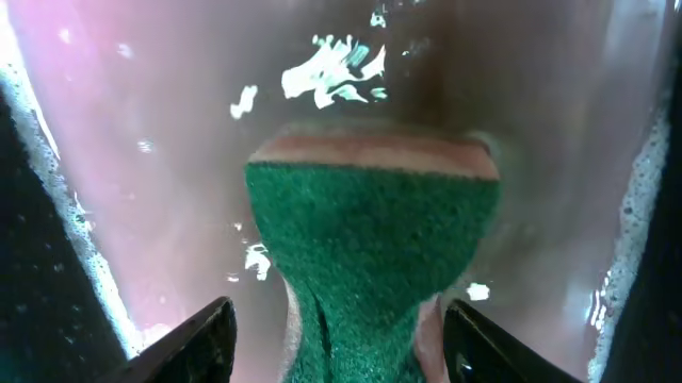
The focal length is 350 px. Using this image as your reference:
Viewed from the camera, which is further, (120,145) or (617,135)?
(120,145)

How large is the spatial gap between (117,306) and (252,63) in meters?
0.105

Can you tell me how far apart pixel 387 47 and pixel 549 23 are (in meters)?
0.036

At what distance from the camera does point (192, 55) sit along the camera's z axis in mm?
90

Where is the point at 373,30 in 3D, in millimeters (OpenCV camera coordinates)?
(8, -38, 82)

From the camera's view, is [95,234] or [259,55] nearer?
[259,55]

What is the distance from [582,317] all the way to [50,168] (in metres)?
0.170

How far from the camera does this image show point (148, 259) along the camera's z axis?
4.67 inches

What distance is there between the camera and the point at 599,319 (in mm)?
102

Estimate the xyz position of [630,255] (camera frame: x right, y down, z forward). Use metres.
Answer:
(0.079, 0.018, 0.092)

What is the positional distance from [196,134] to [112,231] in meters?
0.050

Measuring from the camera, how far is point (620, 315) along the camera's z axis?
3.92 inches

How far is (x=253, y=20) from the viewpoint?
85 millimetres

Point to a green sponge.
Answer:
(368, 225)

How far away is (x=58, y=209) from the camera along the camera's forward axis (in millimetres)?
112

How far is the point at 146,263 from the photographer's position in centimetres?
11.9

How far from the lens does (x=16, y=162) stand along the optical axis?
10.1cm
